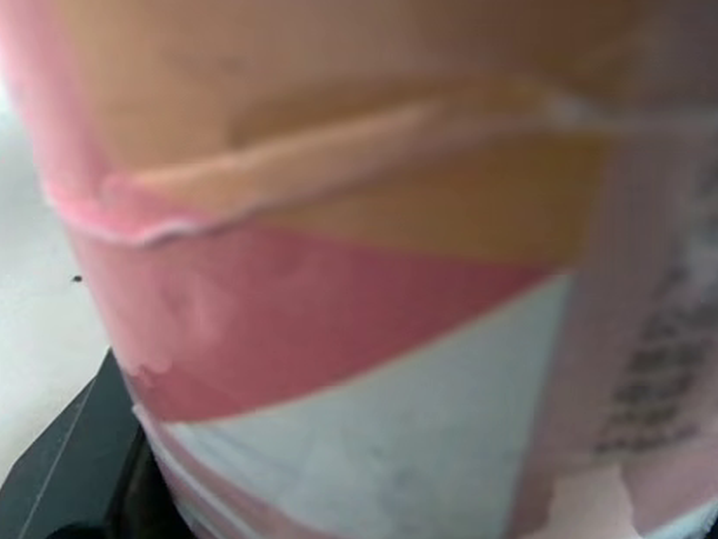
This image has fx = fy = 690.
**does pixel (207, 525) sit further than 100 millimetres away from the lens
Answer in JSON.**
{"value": false}

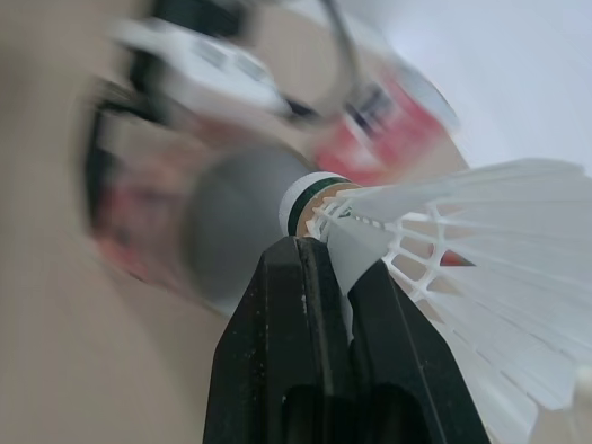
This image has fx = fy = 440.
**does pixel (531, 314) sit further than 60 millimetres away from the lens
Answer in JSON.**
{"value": true}

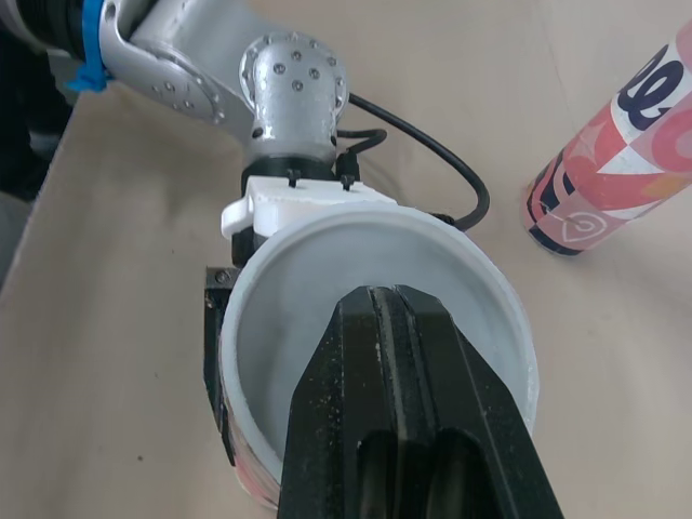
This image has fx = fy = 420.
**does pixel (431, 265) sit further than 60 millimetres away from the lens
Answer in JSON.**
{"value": true}

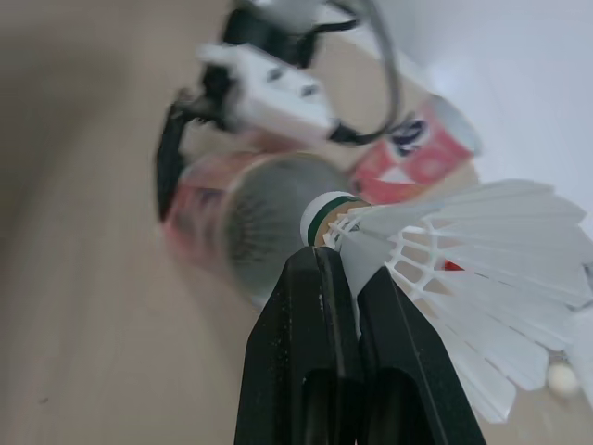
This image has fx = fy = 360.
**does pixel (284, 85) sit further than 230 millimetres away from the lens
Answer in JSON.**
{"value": false}

